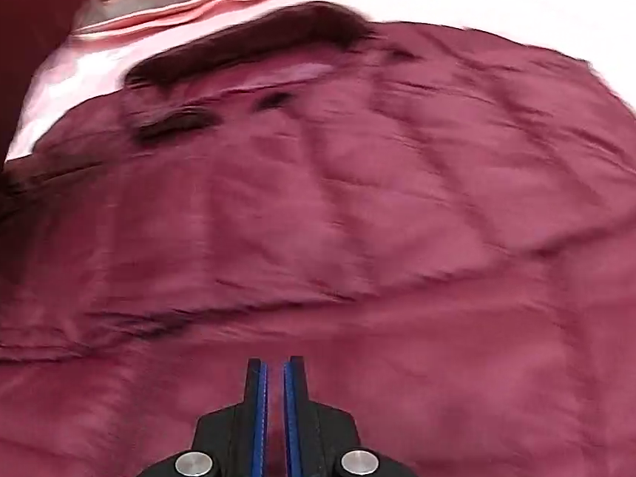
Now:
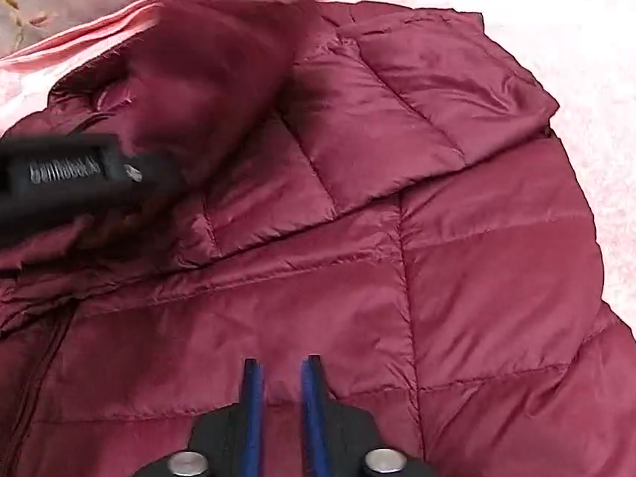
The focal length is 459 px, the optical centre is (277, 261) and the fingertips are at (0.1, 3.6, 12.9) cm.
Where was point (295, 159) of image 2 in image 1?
[445, 199]
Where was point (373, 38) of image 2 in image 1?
[499, 74]
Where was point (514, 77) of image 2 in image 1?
out of view
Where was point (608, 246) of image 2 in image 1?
out of view
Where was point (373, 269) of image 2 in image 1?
[541, 324]
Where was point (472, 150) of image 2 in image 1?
[618, 211]
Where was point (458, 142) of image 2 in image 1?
[605, 201]
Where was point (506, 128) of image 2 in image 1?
out of view
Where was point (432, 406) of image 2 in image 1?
[611, 464]
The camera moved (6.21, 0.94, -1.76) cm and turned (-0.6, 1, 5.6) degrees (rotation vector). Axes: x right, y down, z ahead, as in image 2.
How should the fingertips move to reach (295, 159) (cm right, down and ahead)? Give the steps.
In image 1: (445, 199)
Lens distortion: small
Corrected for the turn = (445, 199) rotated by (0.6, -1, -5.6) degrees = (429, 179)
Parallax in x = 429 − 295 = 134 px
Pixels from centre = 429 − 277 = 152 px
Depth = (focal length × move right − pixels from centre × move ahead) ÷ parallax = (459 × 6.21 − 152 × (-1.76)) ÷ 134 = (2850.39 − (-267.52)) ÷ 134 = 3117.91 ÷ 134 = 23.3 cm
Right of the camera = (x − centre x) × depth ÷ focal length = (295 − 277) × 23.3 ÷ 459 = 0.9 cm
Down from the camera = (y − centre y) × depth ÷ focal length = (159 − 261) × 23.3 ÷ 459 = -5.2 cm
Offset = (right, down, depth) − fingertips = (0.9, -5.2, 23.3) − (0.1, 3.6, 12.9) = (0.8, -8.8, 10.4) cm
Would the fingertips close on that exact spot? no
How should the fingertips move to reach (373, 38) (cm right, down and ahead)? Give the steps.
In image 1: (499, 74)
Lens distortion: too large to triangulate
Depth by eye ≈ 25.3 cm
Right of the camera ≈ 5.9 cm
Down from the camera ≈ -13.6 cm
Offset = (right, down, depth) − fingertips = (5.9, -13.6, 25.3) − (0.1, 3.6, 12.9) = (5.8, -17.2, 12.4) cm
Would the fingertips close on that exact spot? no
